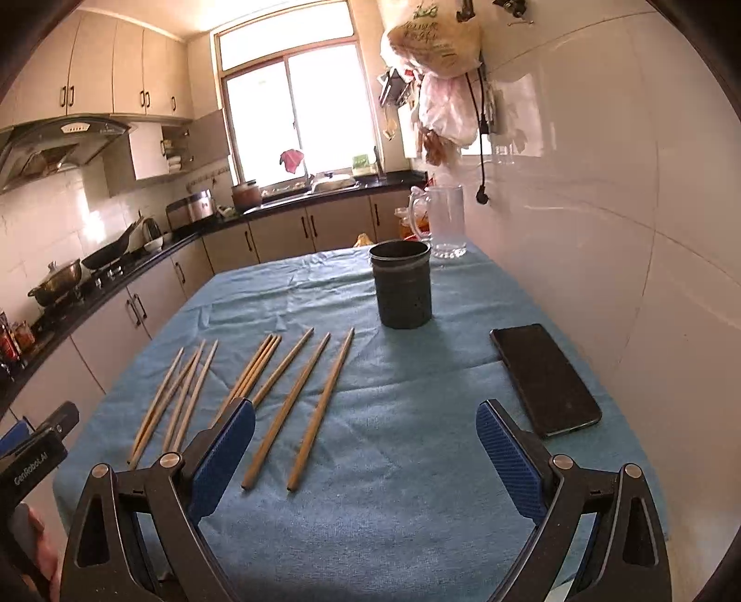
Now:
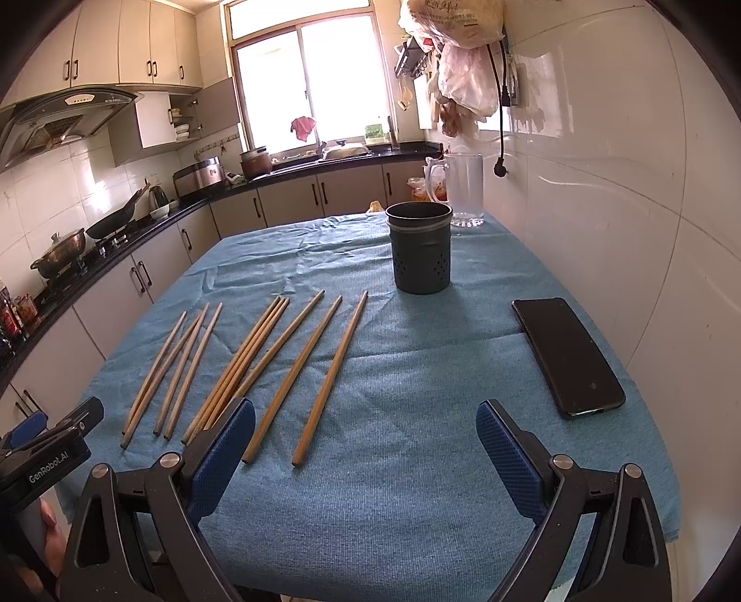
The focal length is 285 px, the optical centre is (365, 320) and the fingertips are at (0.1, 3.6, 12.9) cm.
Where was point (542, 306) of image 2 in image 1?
[520, 333]
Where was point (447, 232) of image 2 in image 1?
[426, 269]
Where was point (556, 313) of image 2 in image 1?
[534, 338]
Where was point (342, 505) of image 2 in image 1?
[333, 524]
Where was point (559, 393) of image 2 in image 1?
[535, 416]
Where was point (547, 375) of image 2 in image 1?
[523, 399]
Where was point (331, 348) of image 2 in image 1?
[321, 383]
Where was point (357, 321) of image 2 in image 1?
[344, 356]
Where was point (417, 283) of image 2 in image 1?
[400, 318]
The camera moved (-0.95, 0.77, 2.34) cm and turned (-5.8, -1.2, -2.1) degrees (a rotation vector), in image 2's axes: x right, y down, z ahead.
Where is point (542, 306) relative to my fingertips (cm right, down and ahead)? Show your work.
Match in image 1: (520, 333)
Lens distortion: too large to triangulate
Estimated depth ~ 28.2 cm
Right of the camera ~ 20.4 cm
Down from the camera ~ -1.6 cm
Offset = (right, down, depth) - fingertips = (20.4, -1.6, 28.2) - (0.1, 3.6, 12.9) = (20.3, -5.2, 15.3) cm
Between the fingers? no
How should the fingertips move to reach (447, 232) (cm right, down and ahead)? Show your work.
Match in image 1: (426, 269)
Lens distortion: too large to triangulate
Estimated depth ~ 31.0 cm
Right of the camera ~ 9.5 cm
Down from the camera ~ -10.3 cm
Offset = (right, down, depth) - fingertips = (9.5, -10.3, 31.0) - (0.1, 3.6, 12.9) = (9.4, -13.9, 18.1) cm
Between the fingers? no
